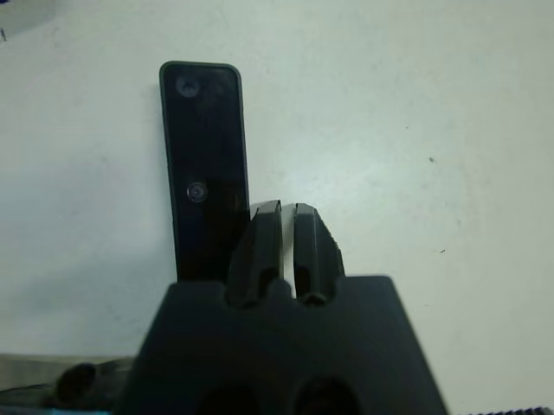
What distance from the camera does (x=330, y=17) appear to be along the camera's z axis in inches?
4.38

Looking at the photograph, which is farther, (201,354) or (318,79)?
(318,79)

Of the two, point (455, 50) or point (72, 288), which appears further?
point (455, 50)

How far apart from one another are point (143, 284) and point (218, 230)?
3.9 cm

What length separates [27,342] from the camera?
0.324 feet

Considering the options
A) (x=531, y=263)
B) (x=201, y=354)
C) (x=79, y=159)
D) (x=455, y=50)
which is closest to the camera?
(x=201, y=354)

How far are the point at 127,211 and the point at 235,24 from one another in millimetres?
87

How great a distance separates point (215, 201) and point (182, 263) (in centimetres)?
2.8

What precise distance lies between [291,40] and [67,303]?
0.465 ft

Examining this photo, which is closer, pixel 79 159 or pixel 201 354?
pixel 201 354

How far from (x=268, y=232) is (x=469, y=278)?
0.120m

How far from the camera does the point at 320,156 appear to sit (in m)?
0.116

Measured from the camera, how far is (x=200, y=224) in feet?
0.330

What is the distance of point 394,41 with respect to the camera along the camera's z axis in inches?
4.65

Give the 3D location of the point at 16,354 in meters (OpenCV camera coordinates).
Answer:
(-0.109, 0.053, 0.098)

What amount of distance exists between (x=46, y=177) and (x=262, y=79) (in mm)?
92

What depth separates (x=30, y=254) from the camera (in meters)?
0.096

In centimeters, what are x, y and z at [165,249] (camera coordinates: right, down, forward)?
(-5.0, 1.1, 10.6)

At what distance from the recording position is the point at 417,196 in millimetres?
128

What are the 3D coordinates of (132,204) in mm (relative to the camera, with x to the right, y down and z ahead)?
(-61, -7, 102)

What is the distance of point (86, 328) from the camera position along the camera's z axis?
0.103 m

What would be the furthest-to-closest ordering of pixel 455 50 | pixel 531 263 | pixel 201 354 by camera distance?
1. pixel 531 263
2. pixel 455 50
3. pixel 201 354

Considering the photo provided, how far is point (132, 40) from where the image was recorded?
0.097 m
